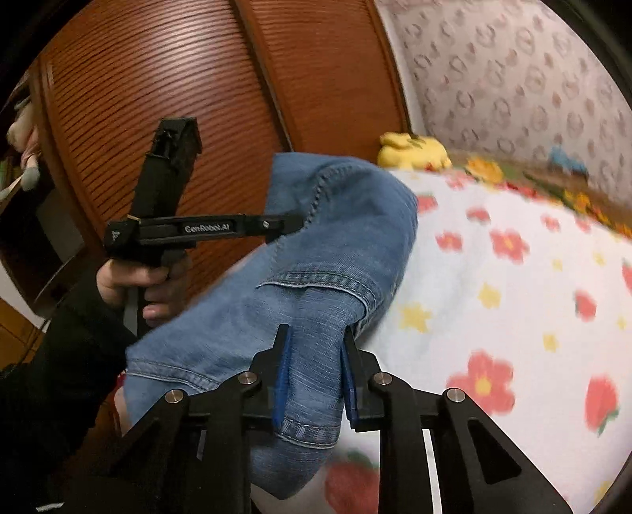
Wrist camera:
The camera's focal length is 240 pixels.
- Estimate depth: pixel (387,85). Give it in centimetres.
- 92.9 cm
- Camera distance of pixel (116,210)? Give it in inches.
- 21.5 in
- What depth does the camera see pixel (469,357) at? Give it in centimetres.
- 18.1 cm
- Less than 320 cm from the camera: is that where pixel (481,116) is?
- yes
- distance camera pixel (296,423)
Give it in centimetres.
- 8.2 cm
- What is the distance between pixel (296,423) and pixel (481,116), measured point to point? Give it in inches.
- 89.9 in
